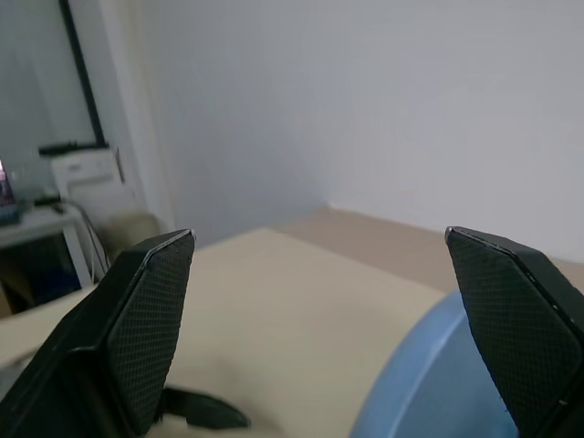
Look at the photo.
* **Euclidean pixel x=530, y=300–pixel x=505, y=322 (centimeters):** 1.1
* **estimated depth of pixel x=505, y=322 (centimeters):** 7.5
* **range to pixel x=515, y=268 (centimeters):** 7.0
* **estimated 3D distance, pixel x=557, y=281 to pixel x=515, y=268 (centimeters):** 0.7
